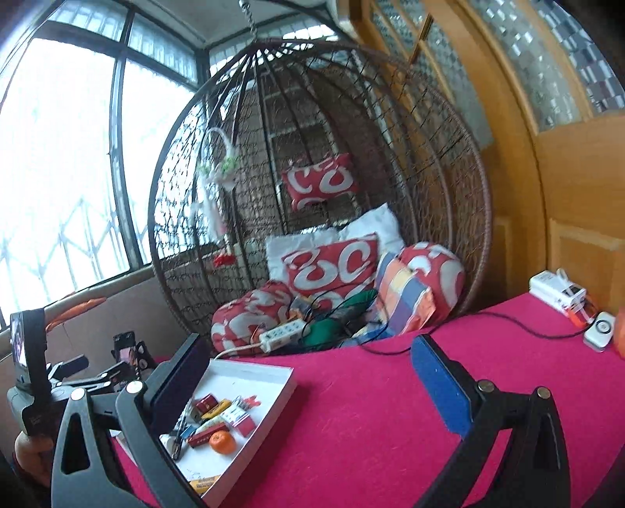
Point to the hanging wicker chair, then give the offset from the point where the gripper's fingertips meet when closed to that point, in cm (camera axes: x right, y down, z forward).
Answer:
[391,156], offset (33.0, -47.4, 74.5)

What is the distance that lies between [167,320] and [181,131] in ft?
2.231

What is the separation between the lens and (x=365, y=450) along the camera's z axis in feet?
0.772

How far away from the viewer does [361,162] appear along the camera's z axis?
3.145 ft

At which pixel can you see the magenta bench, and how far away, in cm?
(371,430), 26.7 cm

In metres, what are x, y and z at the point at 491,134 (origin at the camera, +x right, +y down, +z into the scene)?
(0.472, -0.339, 0.424)

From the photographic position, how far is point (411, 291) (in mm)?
491

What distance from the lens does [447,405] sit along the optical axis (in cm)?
7.0

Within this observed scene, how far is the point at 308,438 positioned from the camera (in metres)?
0.283

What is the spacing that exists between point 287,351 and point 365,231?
22.65 inches

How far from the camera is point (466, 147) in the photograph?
45.4 cm

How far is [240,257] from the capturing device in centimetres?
97.2

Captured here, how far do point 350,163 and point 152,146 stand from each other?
108.9 cm

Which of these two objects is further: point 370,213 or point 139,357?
point 370,213

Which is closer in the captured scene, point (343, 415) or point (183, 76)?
point (343, 415)

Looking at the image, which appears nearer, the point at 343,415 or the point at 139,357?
the point at 343,415

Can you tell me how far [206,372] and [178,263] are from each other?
1.265 ft

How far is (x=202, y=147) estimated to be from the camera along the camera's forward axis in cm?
73.7

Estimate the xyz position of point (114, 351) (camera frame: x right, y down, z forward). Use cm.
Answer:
(-50.0, 22.2, 43.4)
